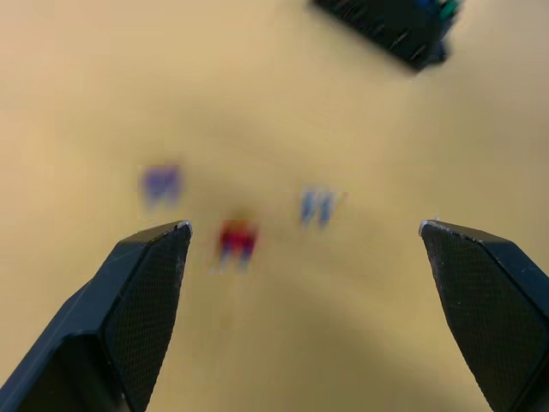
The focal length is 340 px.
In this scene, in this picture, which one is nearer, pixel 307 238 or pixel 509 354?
pixel 509 354

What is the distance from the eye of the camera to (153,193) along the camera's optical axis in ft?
0.597

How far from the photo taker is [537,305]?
60 mm

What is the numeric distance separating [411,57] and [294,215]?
0.142 m

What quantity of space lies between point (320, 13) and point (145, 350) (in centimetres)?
25.8

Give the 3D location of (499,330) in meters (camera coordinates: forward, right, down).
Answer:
(0.068, 0.046, 0.025)

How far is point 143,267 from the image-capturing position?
0.069 m

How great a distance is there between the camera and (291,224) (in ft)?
0.597

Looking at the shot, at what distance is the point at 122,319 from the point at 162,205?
0.125 metres

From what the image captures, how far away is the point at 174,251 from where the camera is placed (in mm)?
89

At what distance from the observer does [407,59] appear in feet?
0.763

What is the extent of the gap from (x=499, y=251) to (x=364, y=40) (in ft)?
0.703

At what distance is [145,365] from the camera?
70 mm

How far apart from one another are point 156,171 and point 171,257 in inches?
4.42

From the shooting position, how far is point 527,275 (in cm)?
6.6

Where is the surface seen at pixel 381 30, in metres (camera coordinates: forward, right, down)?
(0.229, 0.073, -0.118)

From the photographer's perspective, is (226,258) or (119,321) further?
(226,258)

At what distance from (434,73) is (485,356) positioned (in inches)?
8.69

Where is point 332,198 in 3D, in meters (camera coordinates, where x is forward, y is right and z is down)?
(0.189, 0.032, -0.003)

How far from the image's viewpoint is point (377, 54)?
0.791ft
